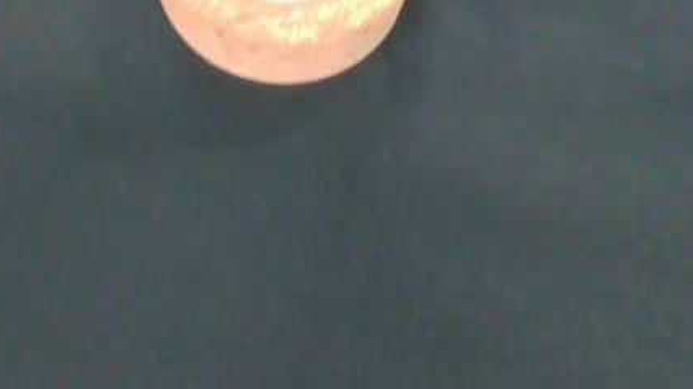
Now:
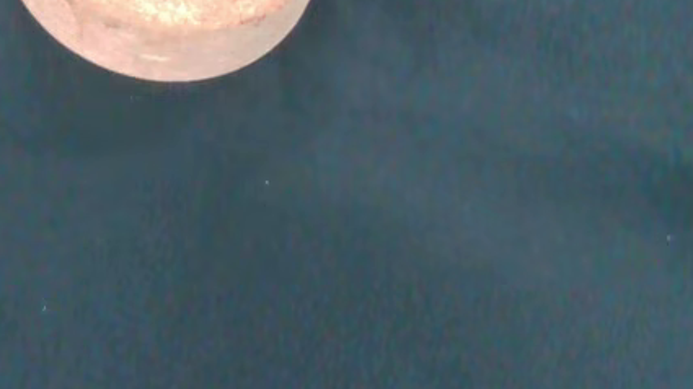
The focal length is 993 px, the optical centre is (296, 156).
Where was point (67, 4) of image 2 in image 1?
[218, 37]
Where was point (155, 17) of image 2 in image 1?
[285, 38]
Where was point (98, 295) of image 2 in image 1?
[267, 254]
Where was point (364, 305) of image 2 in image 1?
[473, 242]
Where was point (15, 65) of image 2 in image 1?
[182, 85]
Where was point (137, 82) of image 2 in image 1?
[274, 86]
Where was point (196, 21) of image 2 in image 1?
[317, 38]
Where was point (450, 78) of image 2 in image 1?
[527, 51]
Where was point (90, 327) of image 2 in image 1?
[264, 279]
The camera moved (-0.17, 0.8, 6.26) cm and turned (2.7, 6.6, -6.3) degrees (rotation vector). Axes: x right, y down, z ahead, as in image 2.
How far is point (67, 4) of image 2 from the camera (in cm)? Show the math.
Match in image 1: (218, 37)
Lens distortion: small
With the camera's turn undone = (218, 37) rotated by (-2.7, -6.6, 6.3) degrees = (113, 69)
Disparity in y = 69 - 4 = 65 px
Pixels from centre = 69 - 156 = -87 px
Depth = (focal length * move down - pixels from centre * move ahead) / disparity = (993 * 0.8 - (-87) * 6.26) / 65 = (794.4 - (-544.62)) / 65 = 1339.02 / 65 = 20.6 cm
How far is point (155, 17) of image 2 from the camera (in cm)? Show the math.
Match in image 1: (285, 38)
Lens distortion: small
With the camera's turn undone = (285, 38) rotated by (-2.7, -6.6, 6.3) degrees = (181, 78)
Disparity in y = 78 - 17 = 61 px
Pixels from centre = 78 - 156 = -78 px
Depth = (focal length * move down - pixels from centre * move ahead) / disparity = (993 * 0.8 - (-78) * 6.26) / 61 = (794.4 - (-488.28)) / 61 = 1282.68 / 61 = 21.0 cm
